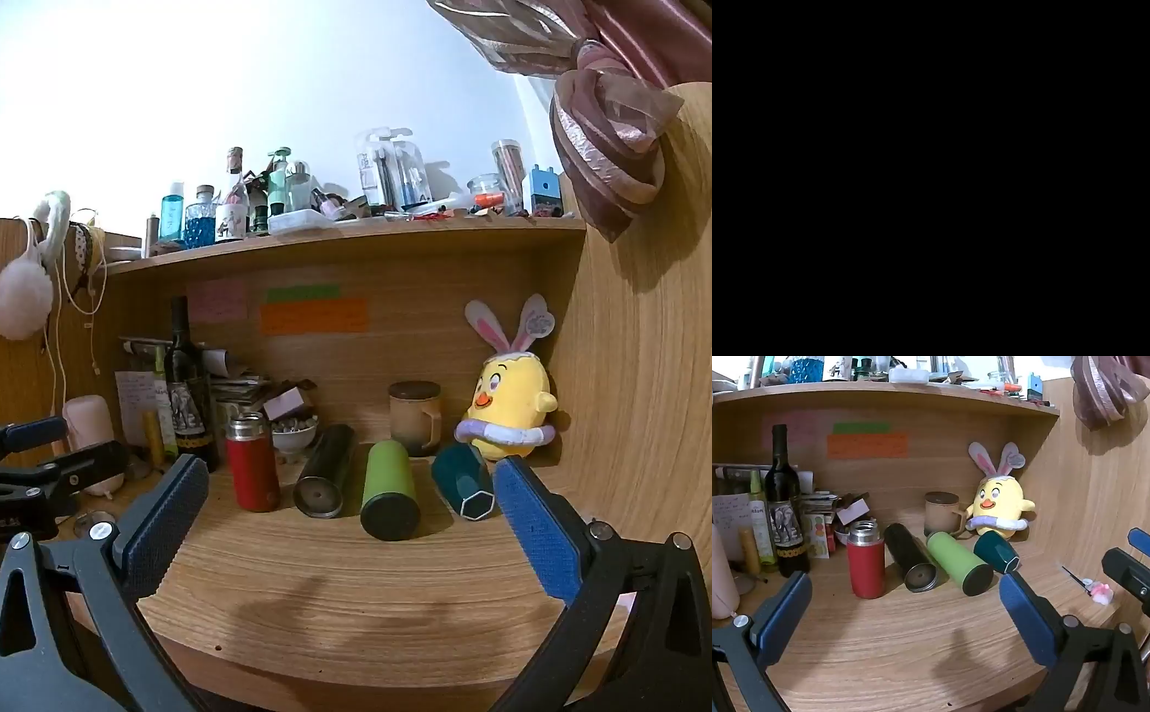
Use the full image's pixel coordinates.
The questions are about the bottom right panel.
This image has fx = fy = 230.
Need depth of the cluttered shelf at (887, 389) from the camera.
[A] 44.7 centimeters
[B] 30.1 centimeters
B
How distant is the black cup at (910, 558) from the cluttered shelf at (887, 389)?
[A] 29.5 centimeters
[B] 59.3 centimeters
A
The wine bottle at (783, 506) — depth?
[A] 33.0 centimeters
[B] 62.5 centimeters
A
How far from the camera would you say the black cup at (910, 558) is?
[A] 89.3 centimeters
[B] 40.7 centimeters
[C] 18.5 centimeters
B
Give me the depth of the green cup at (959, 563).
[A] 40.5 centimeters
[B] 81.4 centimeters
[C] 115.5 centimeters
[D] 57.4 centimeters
A
